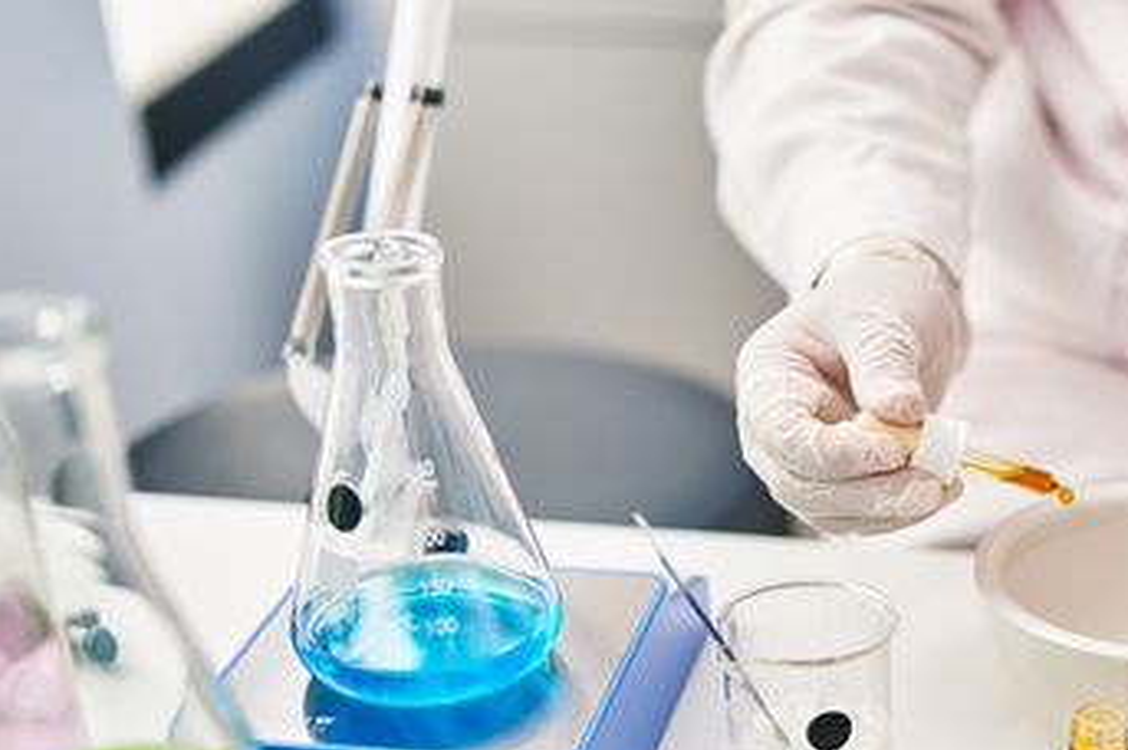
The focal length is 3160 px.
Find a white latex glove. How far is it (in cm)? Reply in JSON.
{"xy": [843, 373], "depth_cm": 97.0}
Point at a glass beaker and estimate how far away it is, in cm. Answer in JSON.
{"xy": [412, 504], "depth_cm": 84.8}
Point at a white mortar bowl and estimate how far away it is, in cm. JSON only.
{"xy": [1126, 606], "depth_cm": 94.4}
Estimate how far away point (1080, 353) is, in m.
1.185
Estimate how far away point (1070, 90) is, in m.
1.150
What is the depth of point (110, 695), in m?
0.721
